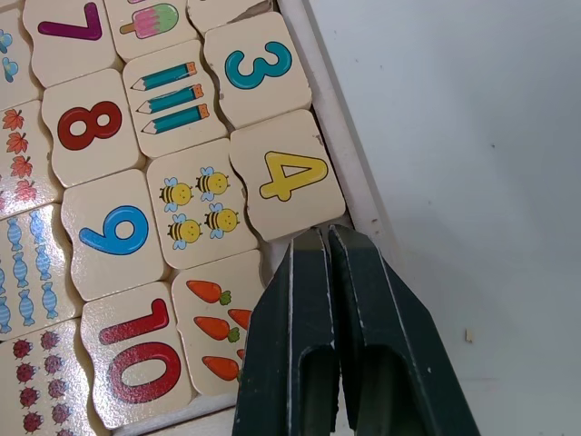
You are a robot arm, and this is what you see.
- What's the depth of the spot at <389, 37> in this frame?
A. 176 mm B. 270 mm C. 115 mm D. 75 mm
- C
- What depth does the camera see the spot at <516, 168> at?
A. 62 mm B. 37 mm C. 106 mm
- C
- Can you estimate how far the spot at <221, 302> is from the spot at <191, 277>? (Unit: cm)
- 1.1 cm
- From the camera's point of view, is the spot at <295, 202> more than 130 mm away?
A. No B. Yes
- A
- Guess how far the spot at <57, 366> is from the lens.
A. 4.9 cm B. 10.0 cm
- B
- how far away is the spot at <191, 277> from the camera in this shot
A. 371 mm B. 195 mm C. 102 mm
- C
